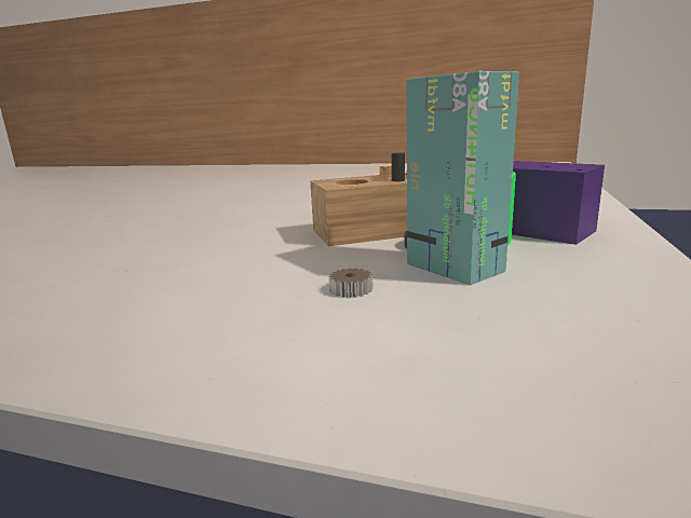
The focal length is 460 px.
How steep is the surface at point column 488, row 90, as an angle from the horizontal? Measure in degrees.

90°

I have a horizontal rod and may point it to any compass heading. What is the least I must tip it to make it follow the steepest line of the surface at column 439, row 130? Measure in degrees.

90°

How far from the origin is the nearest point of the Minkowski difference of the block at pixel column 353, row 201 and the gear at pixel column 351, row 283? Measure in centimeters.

10.6 cm

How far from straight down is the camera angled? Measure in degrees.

72°

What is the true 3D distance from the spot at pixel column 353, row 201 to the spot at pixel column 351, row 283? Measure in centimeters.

14.7 cm

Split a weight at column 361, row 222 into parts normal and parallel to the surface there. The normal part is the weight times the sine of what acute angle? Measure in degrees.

0°

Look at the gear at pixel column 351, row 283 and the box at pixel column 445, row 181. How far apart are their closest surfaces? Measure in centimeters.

5.6 cm

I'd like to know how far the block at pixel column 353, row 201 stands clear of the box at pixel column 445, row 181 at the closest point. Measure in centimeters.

6.8 cm

